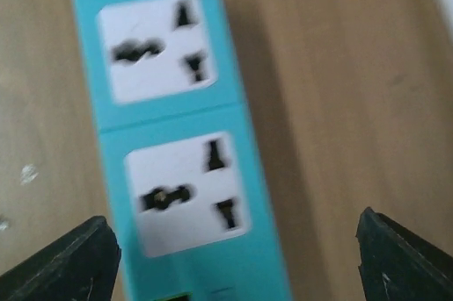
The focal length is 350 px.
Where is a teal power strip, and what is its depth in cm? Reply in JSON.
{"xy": [202, 264], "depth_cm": 10.5}
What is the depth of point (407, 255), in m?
0.07
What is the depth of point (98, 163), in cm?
13.6
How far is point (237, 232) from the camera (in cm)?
10.8
